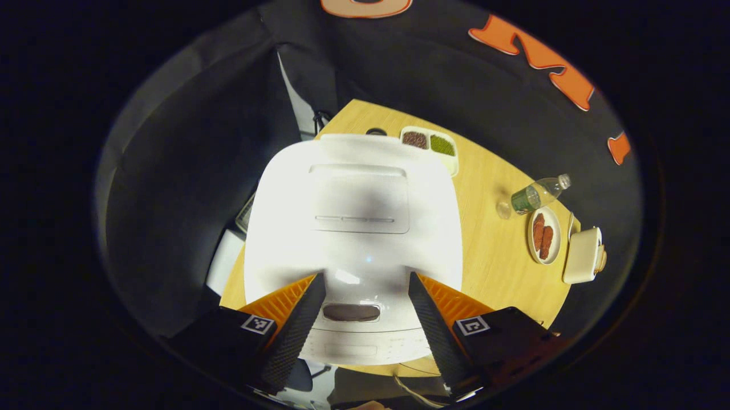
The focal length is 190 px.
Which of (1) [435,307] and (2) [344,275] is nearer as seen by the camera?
(1) [435,307]

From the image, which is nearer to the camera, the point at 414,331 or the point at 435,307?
the point at 435,307

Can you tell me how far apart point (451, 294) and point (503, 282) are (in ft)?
1.15

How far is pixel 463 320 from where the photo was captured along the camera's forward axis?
0.07m

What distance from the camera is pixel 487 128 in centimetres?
40.4

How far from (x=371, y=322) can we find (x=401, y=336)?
39 mm

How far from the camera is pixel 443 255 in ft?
0.56

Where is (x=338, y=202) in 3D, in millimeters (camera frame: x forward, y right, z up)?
(187, -27, 7)

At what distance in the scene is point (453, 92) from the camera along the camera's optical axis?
358 mm

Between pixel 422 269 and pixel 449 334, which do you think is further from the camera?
pixel 422 269

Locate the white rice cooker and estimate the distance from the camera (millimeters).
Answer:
(353,217), 181 millimeters

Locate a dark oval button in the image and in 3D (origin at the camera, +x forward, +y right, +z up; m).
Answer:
[351,312], at (0.151, -0.014, -0.116)

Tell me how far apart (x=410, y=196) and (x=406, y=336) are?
0.17m

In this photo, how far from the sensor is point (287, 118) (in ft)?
2.80

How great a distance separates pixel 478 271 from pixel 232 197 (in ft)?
3.45

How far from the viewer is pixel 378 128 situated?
450mm

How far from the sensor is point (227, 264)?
667 mm

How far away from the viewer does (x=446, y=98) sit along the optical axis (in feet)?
1.28

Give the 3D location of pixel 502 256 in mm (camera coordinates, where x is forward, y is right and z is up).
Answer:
(326, 323, -129)
